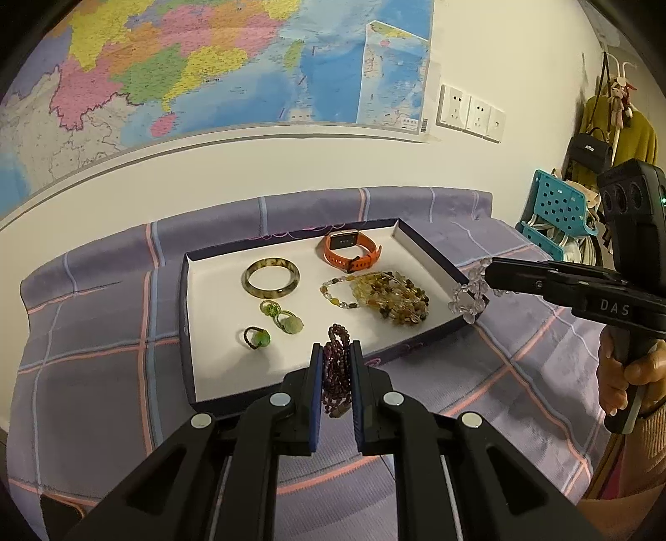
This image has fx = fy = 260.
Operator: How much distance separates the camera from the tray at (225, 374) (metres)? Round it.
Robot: ~0.19 metres
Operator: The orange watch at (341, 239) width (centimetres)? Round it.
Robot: ~7 centimetres
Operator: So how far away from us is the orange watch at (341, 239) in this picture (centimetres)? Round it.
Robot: ~33 centimetres
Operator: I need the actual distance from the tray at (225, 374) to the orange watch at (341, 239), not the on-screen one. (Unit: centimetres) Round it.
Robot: ~22 centimetres
